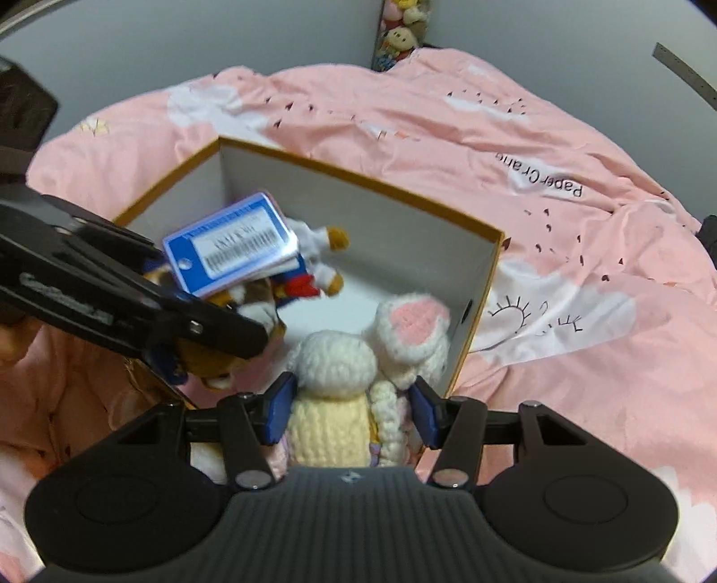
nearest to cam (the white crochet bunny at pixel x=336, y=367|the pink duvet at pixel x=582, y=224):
white crochet bunny
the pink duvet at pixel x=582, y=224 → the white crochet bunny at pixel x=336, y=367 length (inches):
18.8
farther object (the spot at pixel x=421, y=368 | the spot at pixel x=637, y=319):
spot at pixel x=637, y=319
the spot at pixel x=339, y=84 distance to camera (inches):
21.5
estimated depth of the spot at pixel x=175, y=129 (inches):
13.1
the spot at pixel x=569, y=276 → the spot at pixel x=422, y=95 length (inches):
17.4
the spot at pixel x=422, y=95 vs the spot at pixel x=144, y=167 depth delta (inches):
10.5
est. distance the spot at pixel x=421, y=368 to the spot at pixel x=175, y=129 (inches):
15.8
